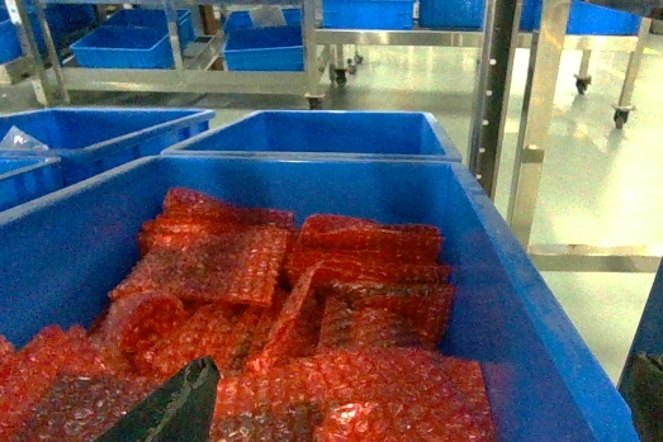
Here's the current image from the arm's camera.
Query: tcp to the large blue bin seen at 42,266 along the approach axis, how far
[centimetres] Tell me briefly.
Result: Roughly 24.1 cm.
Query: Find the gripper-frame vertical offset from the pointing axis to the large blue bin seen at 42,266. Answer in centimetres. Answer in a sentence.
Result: In the gripper's own frame, the vertical correction needed to align with the large blue bin seen at 42,266 is 11.9 cm down.
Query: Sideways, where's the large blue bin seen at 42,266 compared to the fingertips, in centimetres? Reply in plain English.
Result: 25.6 cm to the left to line up with the large blue bin seen at 42,266.
